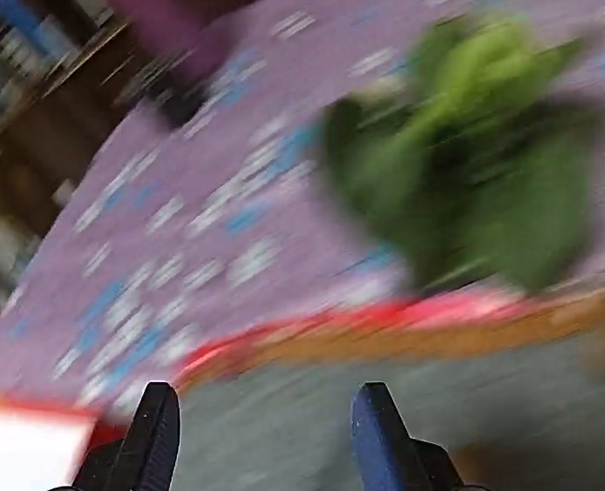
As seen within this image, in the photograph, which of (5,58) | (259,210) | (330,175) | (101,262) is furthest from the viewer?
(5,58)

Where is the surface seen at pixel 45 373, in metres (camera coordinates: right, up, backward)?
(-0.195, -0.098, -0.371)

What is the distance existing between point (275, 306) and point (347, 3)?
0.355 meters

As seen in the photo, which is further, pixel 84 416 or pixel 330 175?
pixel 84 416

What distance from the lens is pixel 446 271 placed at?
222 millimetres

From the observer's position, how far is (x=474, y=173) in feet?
0.716

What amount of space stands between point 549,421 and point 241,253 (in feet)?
0.703

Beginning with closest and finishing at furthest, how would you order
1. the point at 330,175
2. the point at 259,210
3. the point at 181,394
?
1. the point at 330,175
2. the point at 181,394
3. the point at 259,210

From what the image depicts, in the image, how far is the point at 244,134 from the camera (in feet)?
1.430

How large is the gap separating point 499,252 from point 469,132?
0.049 meters

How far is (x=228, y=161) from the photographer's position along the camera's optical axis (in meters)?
0.419

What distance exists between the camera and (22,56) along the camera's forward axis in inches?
65.10

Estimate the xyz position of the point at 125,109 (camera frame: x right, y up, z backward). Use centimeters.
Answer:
(-52.8, 41.6, -152.8)

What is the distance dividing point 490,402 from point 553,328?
1.40 inches

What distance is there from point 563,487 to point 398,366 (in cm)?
8.4

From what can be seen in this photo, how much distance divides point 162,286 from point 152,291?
0.034ft

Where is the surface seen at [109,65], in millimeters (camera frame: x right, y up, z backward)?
(-556, 534, -1446)

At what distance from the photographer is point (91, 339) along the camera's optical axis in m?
0.365

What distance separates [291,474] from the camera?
204mm

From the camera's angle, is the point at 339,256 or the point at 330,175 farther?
the point at 339,256

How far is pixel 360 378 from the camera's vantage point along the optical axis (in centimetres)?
21.4

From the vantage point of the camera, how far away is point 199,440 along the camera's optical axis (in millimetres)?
237

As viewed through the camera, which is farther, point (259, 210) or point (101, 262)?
point (101, 262)
